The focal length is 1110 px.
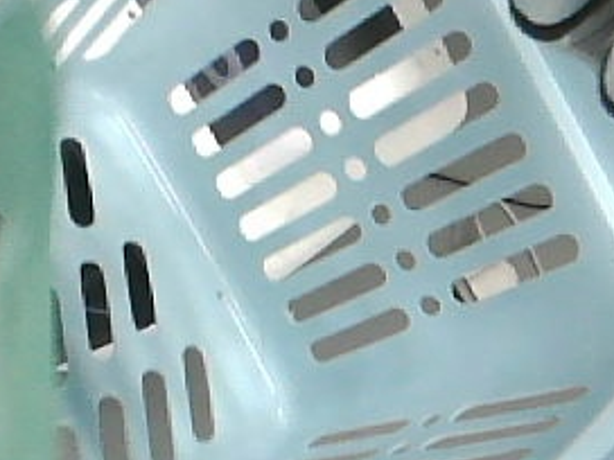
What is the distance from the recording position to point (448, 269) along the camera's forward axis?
14.38 inches

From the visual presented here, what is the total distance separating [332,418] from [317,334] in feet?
0.10

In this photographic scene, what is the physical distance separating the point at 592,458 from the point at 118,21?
0.21 metres

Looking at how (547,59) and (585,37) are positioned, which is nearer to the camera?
(585,37)

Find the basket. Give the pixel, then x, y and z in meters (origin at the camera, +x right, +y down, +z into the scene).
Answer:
(362,231), at (0.019, 0.001, 0.381)

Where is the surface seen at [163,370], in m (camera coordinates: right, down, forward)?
(-0.050, 0.049, 0.385)

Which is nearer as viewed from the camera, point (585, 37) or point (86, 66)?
point (585, 37)

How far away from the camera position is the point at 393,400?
37.7cm

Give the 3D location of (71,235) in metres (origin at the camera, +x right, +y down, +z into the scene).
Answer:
(-0.080, 0.002, 0.382)

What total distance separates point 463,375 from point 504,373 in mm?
17

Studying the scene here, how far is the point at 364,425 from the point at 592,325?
0.09m

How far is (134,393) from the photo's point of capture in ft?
1.23

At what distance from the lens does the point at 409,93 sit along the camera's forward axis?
1.168 ft

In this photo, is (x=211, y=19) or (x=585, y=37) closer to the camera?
(x=585, y=37)

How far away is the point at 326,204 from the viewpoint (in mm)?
383

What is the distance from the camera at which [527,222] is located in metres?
0.34

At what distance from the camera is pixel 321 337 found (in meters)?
0.40

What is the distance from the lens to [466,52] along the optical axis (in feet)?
1.11
